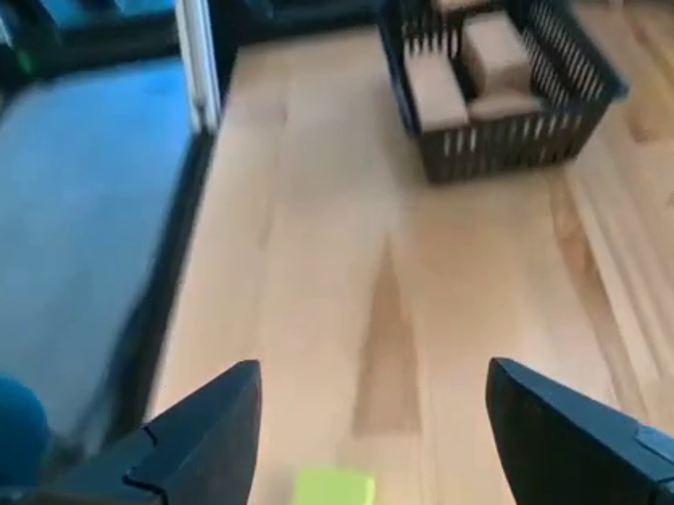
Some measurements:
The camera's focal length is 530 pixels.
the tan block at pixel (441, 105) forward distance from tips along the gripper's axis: 26.1 cm
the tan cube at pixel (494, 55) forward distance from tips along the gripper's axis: 26.7 cm
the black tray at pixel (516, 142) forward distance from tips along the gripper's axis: 19.9 cm
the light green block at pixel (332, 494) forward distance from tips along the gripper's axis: 7.4 cm
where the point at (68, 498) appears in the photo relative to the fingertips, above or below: below
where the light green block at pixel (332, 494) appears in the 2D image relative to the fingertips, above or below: below
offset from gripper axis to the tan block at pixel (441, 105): 5.9 cm to the right; 4.9 cm up
